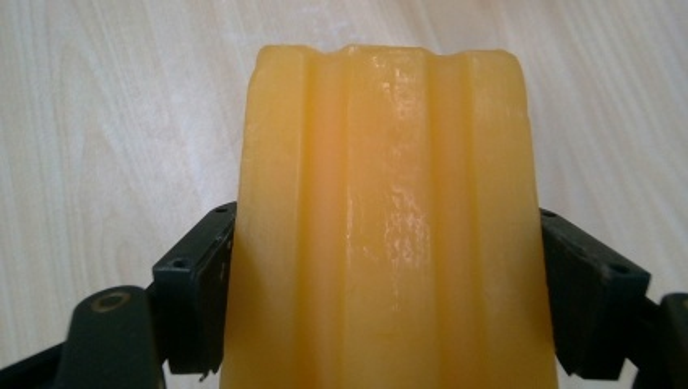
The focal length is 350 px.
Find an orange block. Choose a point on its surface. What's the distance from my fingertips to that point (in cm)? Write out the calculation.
Where the fingertips would meet: at (371, 214), depth ≈ 11.2 cm
Orange block: at (390, 235), depth ≈ 7.5 cm
Ahead = object depth - fingertip depth = 7.5 - 11.2 = -3.7 cm
Right of the fingertips ≈ 0.1 cm
Down from the fingertips ≈ 0.2 cm
Total distance = √(ahead² + right² + down²) = √((-3.7)² + 0.1² + 0.2²) = 3.7 cm
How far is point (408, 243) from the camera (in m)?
0.075
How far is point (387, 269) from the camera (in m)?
0.074
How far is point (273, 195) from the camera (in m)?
0.078
